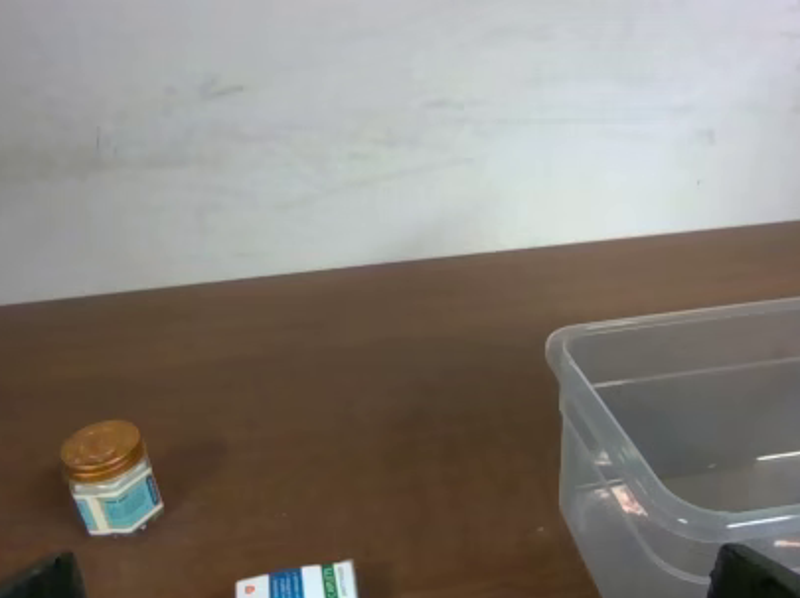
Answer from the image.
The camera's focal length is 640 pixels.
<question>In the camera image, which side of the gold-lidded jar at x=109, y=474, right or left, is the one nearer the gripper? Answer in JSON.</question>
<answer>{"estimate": "right"}</answer>
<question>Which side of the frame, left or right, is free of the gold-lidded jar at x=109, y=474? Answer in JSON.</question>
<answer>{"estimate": "right"}</answer>
